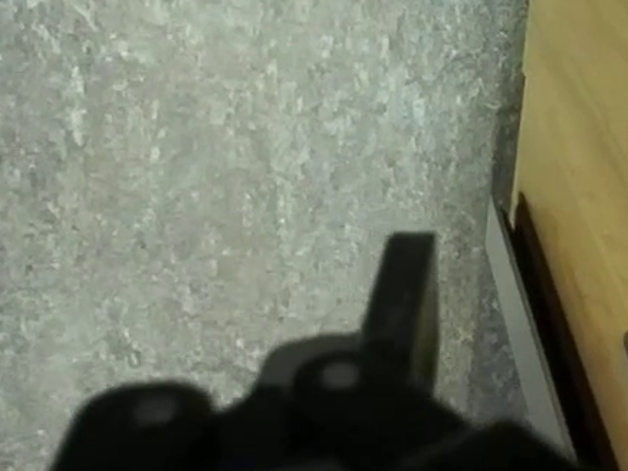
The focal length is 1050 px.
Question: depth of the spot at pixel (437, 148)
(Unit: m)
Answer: approx. 0.948 m

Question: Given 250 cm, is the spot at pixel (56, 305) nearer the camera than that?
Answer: yes

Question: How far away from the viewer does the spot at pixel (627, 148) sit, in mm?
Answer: approx. 528 mm

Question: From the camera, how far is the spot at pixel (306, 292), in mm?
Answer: approx. 1019 mm

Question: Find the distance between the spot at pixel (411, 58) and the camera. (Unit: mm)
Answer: approx. 908 mm

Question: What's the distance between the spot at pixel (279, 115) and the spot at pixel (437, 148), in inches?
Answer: approx. 5.6 in

